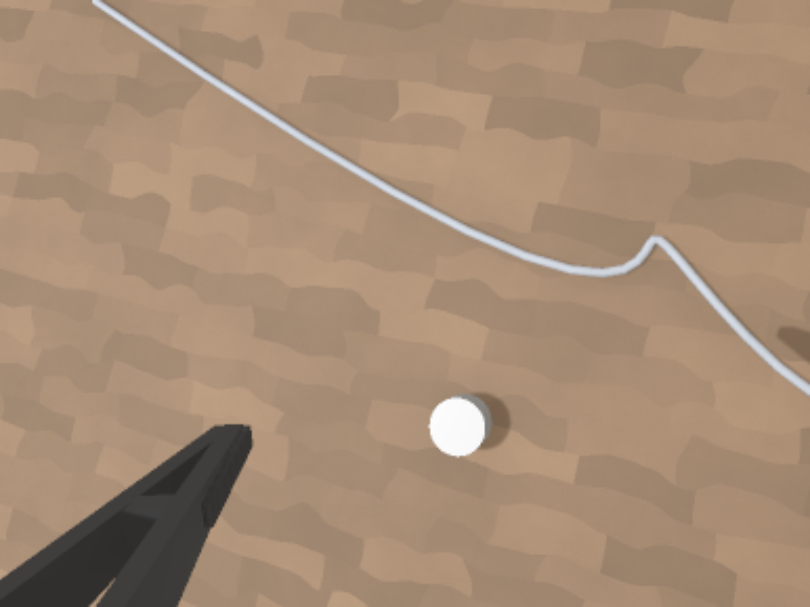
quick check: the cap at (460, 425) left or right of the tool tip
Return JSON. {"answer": "left"}
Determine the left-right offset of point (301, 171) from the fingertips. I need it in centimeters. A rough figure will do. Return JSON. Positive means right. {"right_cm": -10}
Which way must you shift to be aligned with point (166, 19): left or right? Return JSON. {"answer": "left"}
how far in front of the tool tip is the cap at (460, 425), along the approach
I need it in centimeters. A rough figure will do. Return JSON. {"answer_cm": 17}
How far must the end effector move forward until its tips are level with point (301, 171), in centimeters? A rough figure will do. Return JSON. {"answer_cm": 26}
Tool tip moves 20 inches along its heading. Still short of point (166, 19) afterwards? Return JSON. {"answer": false}
